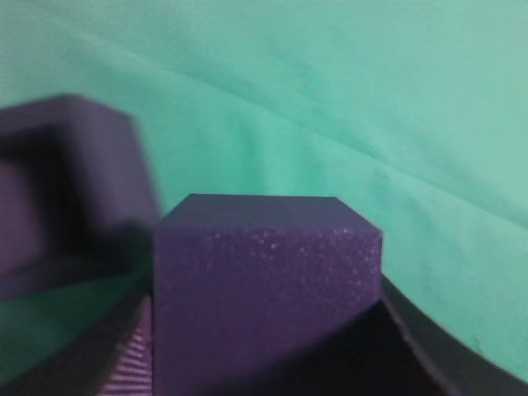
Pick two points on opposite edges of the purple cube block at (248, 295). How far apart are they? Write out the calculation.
Actual span ≈ 5.3 cm
Edge pixels: (154, 295), (379, 295)
Span in pixels = 379 − 154 = 225 px
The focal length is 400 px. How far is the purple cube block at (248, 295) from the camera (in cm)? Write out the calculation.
Distance from the camera = focal length × actual span ÷ span in pixels = 400 × 5.3 ÷ 225 = 9.4 cm
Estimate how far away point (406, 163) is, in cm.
26.4
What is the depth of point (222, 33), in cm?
25.9
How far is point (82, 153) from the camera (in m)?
0.175
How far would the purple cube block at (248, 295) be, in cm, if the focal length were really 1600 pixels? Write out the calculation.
Distance from the camera = focal length × actual span ÷ span in pixels = 1600 × 5.3 ÷ 225 = 37.7 cm
